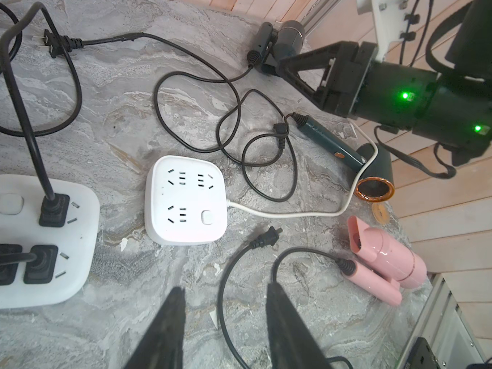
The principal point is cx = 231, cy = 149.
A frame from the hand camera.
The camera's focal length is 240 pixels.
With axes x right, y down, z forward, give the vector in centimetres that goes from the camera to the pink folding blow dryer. [29.0, 17.0, 41.6]
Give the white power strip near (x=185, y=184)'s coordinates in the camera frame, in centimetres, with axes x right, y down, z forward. [-4.8, 3.1, 29.1]
